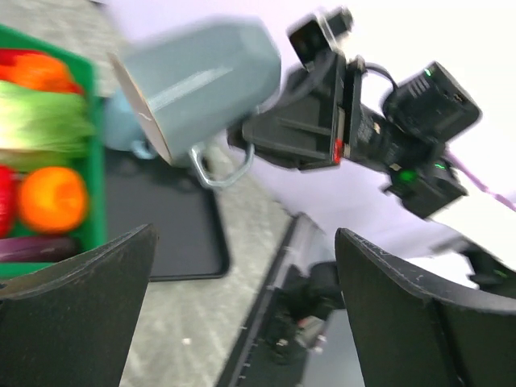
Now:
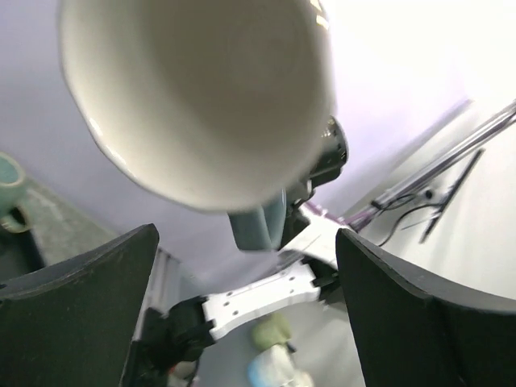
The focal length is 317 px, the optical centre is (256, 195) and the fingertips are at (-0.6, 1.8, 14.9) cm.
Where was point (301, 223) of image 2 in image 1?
[452, 187]
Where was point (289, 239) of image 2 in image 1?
[436, 206]
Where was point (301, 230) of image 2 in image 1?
[454, 200]
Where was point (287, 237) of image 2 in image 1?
[432, 202]
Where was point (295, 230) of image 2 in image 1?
[446, 194]
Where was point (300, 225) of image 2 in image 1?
[453, 189]
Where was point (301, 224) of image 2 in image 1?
[453, 189]
